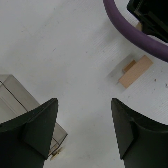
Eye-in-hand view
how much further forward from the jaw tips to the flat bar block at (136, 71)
Roughly 11.4 centimetres ahead of the tips.
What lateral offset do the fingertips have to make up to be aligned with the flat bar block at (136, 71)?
10.1 centimetres right.
